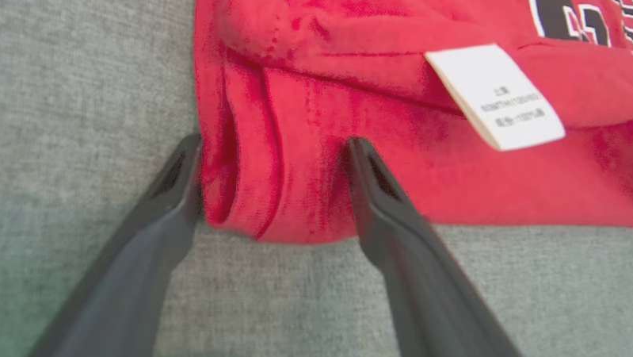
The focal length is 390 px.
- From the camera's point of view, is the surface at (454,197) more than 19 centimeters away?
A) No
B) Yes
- A
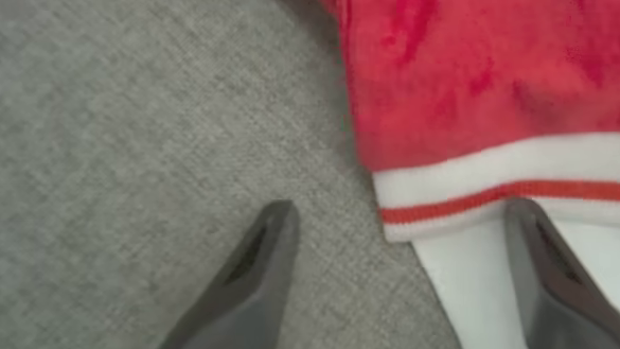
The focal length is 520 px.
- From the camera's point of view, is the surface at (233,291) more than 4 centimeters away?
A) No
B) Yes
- B
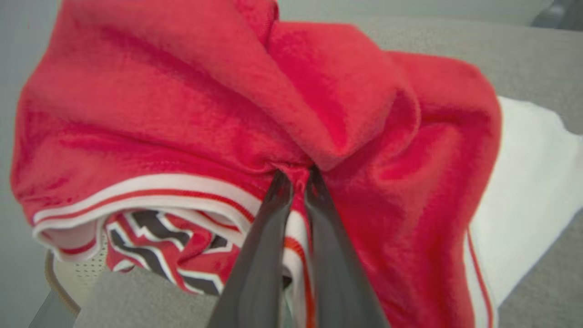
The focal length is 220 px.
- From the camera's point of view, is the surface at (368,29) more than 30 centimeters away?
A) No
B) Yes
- A
